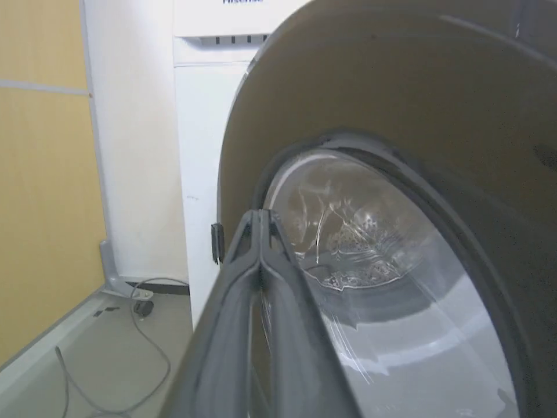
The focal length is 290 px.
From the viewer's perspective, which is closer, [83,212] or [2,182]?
[2,182]

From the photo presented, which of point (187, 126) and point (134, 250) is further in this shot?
point (134, 250)

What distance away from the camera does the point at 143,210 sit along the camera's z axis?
1029 mm

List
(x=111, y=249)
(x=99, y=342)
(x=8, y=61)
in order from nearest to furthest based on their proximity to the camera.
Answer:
1. (x=8, y=61)
2. (x=99, y=342)
3. (x=111, y=249)

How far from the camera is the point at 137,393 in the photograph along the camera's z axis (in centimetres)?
70.9

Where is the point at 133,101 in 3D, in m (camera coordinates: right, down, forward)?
(-0.487, -0.357, 0.909)

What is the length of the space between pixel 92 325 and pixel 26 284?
0.969ft

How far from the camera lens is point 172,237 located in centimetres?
105.2

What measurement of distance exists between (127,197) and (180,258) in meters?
0.30

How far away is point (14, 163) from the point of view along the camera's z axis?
683 millimetres

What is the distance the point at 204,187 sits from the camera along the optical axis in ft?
1.45

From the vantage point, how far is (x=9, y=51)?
0.64 m

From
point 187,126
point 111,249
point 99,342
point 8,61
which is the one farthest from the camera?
point 111,249

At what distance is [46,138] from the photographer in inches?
30.25

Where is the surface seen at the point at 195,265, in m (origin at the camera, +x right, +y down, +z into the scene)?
(-0.142, 0.095, 0.479)

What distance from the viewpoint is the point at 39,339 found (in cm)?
78.5

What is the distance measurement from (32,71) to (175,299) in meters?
0.86

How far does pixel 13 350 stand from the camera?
702 mm

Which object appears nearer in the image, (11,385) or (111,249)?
(11,385)

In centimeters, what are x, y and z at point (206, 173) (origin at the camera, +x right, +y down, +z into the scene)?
(-11.4, -5.5, 43.8)

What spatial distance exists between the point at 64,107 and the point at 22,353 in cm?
72.3

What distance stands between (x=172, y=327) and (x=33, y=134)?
71.4cm

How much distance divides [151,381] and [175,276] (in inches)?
16.15
